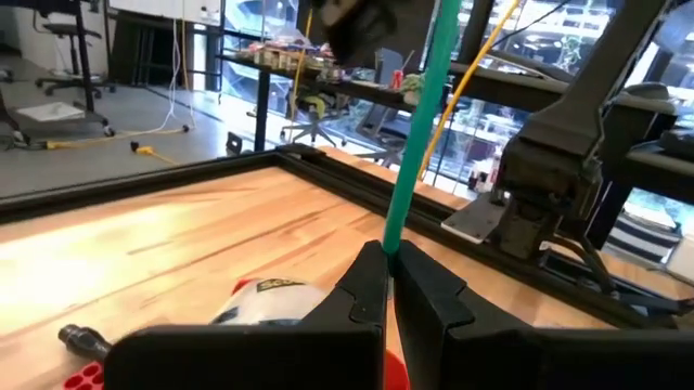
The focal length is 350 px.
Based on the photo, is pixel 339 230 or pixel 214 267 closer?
pixel 214 267

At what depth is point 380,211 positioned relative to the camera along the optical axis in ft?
1.52

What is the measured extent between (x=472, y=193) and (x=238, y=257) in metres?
2.93

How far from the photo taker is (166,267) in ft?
0.97

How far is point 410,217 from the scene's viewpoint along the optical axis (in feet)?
1.46

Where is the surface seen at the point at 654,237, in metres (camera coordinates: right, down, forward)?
(2.037, 0.262, 2.325)

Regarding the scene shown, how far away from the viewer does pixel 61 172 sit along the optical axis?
2.13 metres

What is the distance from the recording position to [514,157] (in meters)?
0.35

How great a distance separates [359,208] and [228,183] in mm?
178

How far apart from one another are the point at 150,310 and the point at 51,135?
325.4cm

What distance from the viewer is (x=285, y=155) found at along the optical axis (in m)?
0.56

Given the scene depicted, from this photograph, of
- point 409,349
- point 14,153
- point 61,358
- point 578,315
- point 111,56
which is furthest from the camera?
point 111,56

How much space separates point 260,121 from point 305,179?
8.588 feet

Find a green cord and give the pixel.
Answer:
(418, 142)

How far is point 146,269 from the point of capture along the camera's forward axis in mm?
289

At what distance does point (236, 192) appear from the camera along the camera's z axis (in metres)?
0.45

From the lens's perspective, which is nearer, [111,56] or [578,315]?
[578,315]

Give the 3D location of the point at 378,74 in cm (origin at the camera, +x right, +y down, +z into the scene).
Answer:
(17.0, -73.7, 207.6)
